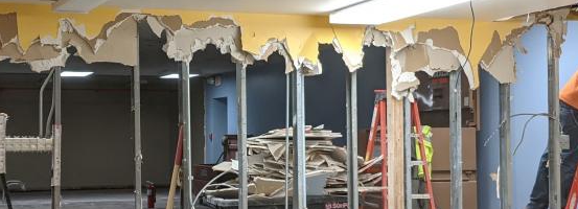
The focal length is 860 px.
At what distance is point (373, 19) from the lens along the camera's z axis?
5206 millimetres

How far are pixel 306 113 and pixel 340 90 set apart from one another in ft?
1.79

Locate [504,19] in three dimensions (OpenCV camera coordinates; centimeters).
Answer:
(137, -54, 566)

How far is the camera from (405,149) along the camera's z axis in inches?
222

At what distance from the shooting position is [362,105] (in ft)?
33.5

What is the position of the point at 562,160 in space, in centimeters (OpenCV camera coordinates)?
(194, 40, 628)

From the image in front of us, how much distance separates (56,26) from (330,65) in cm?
604

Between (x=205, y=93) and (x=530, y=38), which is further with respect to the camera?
(x=205, y=93)

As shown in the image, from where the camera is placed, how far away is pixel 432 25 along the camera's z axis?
562 centimetres

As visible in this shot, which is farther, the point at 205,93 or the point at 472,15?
the point at 205,93

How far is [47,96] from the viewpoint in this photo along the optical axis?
54.6ft

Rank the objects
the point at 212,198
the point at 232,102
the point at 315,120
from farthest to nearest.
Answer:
the point at 232,102
the point at 315,120
the point at 212,198

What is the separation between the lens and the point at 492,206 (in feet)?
28.0

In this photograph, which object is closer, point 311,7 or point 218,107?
point 311,7

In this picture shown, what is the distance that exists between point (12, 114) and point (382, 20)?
1427cm

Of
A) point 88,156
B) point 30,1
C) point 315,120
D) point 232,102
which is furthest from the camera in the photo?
point 88,156

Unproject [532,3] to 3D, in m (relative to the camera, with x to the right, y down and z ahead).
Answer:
(1.38, -0.57, 5.04)

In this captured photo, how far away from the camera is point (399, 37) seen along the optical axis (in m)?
5.62

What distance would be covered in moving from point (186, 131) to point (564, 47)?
4201 mm

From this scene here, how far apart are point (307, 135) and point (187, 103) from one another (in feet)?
8.02

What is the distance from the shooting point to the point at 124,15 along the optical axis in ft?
16.0

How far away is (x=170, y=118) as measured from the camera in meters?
19.3

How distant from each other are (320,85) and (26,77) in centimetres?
855
